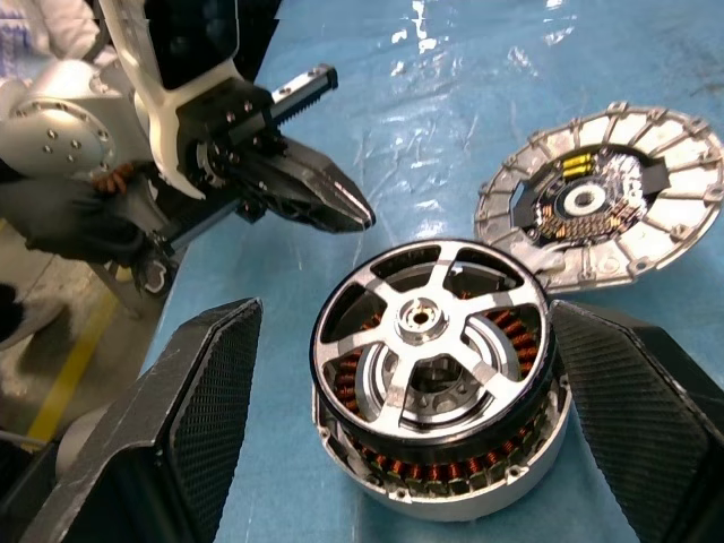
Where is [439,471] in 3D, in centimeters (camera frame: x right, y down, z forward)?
(2.7, 6.3, 14.2)

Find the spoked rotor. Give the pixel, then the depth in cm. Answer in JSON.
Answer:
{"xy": [430, 324], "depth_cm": 15.8}

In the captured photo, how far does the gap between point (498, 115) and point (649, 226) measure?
0.601ft

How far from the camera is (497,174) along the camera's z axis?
209 mm

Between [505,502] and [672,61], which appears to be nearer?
[505,502]

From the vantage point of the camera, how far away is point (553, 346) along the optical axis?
13.0 cm

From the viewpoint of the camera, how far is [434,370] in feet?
0.52

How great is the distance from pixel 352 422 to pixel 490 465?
0.04 meters

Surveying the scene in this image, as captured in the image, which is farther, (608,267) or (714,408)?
(608,267)

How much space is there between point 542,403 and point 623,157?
10.9 centimetres

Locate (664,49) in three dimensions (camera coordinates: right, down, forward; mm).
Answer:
(218, -159, 311)

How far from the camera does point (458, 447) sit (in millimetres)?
135

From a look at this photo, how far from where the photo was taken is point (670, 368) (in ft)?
0.23

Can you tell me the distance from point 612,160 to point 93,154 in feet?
0.89

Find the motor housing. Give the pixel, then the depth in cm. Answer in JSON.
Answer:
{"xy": [454, 481], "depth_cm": 13.9}

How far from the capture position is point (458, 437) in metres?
0.13

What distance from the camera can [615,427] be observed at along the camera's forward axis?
0.08m

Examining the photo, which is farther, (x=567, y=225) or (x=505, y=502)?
(x=567, y=225)

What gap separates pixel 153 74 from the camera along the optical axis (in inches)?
7.31
